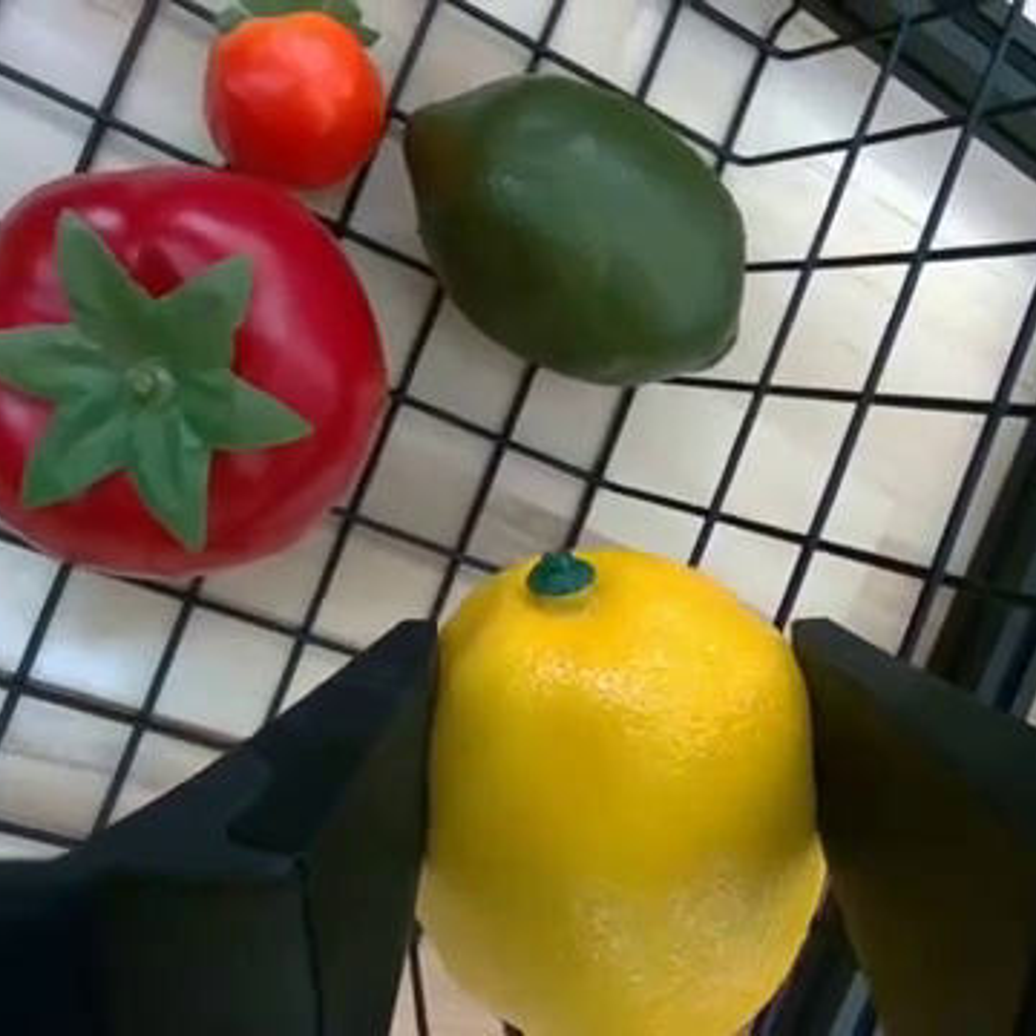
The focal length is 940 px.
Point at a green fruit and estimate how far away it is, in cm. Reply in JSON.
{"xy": [582, 225], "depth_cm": 16.8}
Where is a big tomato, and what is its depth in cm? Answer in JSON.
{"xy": [165, 364], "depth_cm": 13.3}
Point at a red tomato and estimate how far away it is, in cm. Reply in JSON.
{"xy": [294, 76], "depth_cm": 17.0}
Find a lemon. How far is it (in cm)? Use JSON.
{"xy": [620, 890], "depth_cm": 8.8}
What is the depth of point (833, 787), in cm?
9.2
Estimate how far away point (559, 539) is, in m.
0.23
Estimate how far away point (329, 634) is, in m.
0.21
